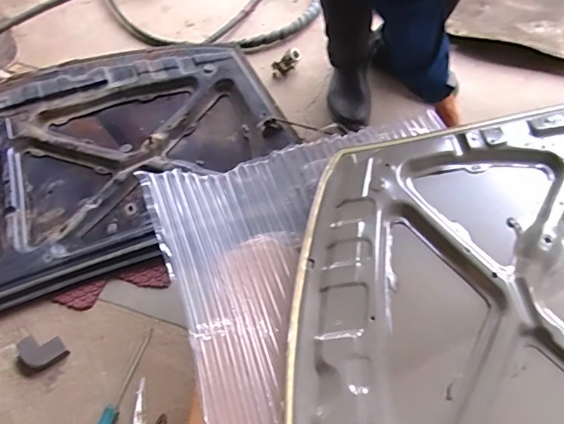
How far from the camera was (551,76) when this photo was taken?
120.9 cm

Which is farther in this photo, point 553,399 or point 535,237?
point 535,237

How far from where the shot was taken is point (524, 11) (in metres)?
1.316

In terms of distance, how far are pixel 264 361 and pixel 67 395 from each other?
40.2 cm

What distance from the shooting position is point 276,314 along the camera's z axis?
2.483ft

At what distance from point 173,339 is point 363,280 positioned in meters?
0.396

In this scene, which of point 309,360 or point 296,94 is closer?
point 309,360

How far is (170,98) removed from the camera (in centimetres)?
120.3

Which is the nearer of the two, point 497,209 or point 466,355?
point 466,355

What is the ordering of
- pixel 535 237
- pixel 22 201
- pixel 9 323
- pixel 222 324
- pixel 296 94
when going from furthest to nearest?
pixel 296 94 > pixel 22 201 > pixel 9 323 > pixel 535 237 > pixel 222 324

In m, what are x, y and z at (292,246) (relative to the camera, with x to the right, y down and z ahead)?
(0.018, 0.063, 0.836)

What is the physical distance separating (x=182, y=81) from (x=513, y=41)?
901 millimetres

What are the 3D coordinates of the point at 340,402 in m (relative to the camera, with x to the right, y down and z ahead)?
(0.085, 0.276, 0.670)

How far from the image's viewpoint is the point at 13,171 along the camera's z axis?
112.7 cm

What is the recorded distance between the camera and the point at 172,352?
0.880 meters

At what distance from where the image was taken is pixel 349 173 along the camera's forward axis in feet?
2.791

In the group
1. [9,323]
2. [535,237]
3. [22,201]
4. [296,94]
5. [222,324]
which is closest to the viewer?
[222,324]

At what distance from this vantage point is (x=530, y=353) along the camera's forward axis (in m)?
0.732

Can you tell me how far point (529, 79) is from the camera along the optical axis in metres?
1.220

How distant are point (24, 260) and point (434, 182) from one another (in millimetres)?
867

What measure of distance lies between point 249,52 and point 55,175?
0.655 m

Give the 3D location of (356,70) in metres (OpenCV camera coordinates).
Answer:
(0.187, -0.355, 1.162)

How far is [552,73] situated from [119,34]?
1.295 metres
